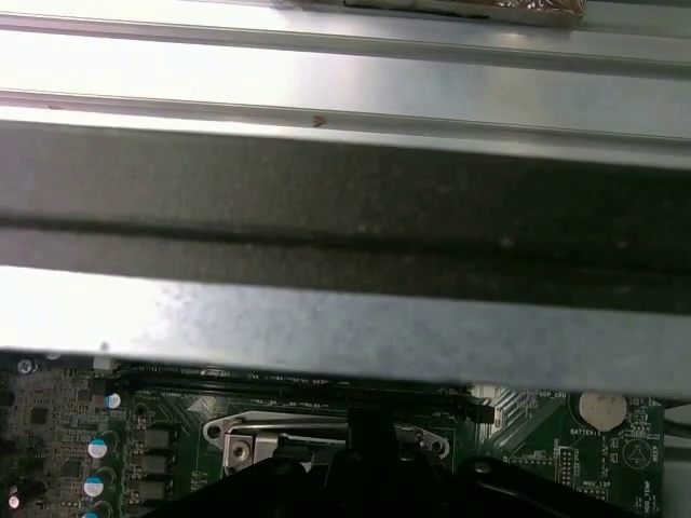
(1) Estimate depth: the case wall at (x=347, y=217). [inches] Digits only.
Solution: 1.3
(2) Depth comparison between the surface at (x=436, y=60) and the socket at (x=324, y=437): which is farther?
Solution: surface at (x=436, y=60)
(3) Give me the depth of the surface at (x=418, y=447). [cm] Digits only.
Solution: 17.7
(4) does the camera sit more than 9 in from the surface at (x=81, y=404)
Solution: no
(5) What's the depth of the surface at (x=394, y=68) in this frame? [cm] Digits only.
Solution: 21.6
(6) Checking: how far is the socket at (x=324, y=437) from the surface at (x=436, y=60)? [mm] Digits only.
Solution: 188
